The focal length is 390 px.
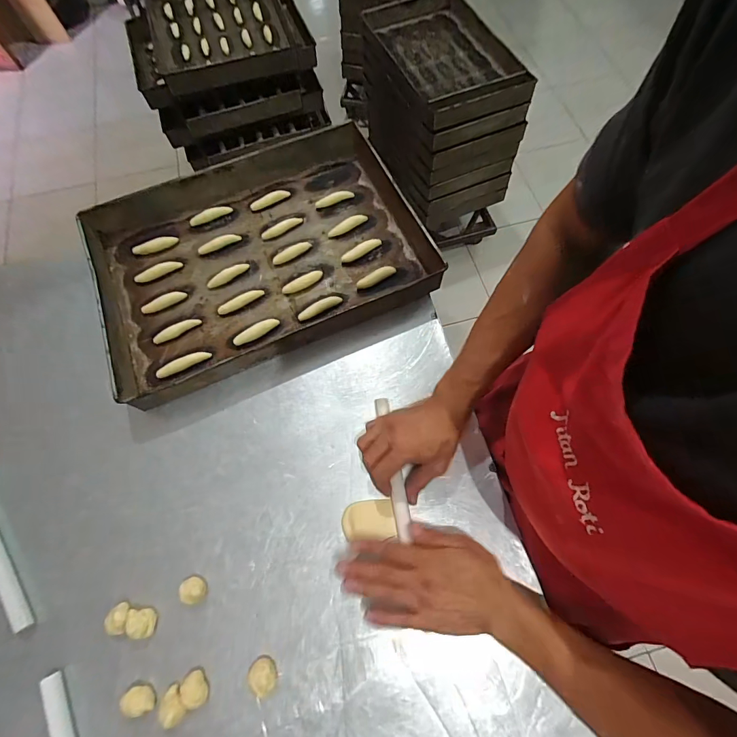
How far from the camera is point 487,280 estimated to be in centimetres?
162.0

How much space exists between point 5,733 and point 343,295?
0.670 meters

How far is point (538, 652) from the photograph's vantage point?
1.216 ft

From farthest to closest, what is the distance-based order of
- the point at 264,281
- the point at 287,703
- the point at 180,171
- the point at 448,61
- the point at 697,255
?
the point at 180,171
the point at 448,61
the point at 264,281
the point at 287,703
the point at 697,255

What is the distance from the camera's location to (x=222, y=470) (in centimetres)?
53.5

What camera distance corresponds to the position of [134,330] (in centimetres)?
61.6

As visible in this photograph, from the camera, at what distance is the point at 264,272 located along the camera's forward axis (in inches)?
25.46

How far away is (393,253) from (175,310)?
14.67 inches

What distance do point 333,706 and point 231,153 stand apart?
138.9 centimetres

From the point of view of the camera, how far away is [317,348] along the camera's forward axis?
0.605 metres

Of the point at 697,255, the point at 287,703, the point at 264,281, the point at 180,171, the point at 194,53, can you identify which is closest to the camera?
the point at 697,255

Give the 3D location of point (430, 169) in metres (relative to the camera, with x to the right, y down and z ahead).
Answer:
(0.211, -0.681, 1.323)

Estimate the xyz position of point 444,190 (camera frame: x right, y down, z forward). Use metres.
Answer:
(0.272, -0.641, 1.387)

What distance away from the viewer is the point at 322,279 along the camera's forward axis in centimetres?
64.6

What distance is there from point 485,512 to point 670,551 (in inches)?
12.21

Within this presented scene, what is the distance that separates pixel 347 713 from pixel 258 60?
1.322 meters

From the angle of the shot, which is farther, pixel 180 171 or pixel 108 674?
pixel 180 171

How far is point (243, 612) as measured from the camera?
1.574 ft

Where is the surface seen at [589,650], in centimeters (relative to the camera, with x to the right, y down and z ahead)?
(20.4, 26.0, 35.6)

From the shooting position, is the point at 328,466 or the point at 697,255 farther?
the point at 328,466

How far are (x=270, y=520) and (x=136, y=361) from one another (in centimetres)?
32.4

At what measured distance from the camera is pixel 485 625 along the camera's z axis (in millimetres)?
425

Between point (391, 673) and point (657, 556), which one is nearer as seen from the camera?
point (657, 556)
